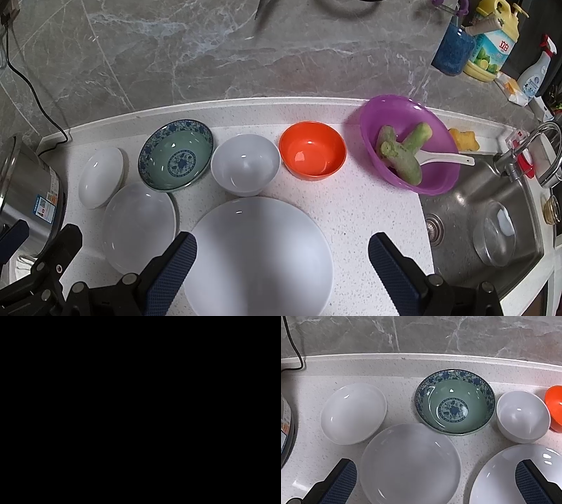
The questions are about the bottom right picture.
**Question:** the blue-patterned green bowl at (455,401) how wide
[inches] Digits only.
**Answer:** 6.3

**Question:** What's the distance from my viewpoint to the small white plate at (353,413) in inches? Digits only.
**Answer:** 16.6

